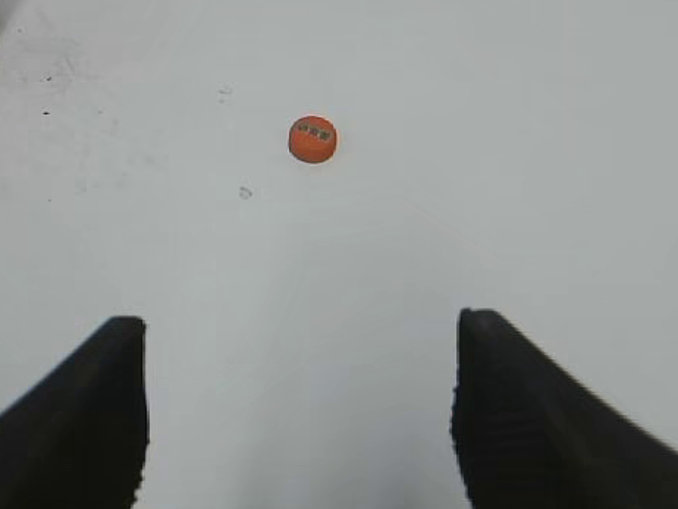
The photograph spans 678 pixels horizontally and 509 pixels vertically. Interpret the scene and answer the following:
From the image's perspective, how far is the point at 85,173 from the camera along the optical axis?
1.323ft

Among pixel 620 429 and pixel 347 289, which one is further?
pixel 347 289

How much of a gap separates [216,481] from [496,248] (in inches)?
7.71

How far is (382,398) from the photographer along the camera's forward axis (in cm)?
35.2

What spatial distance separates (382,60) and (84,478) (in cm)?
42.9

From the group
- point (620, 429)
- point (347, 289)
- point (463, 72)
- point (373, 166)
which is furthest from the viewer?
point (463, 72)

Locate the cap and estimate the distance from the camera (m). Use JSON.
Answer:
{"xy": [313, 138], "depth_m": 0.420}

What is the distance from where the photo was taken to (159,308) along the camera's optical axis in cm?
36.3

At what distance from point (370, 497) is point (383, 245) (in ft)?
0.443

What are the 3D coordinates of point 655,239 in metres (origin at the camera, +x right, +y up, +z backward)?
(0.182, 0.009, -0.424)

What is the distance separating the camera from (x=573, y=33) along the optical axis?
0.520m

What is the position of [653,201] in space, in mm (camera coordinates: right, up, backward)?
(188, 32, -440)

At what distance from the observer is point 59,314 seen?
1.163ft

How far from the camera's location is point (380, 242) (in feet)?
1.316

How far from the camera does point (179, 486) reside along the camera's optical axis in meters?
0.318

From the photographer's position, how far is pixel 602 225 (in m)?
0.425

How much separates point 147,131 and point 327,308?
15.8 cm

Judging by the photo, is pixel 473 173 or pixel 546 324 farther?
pixel 473 173
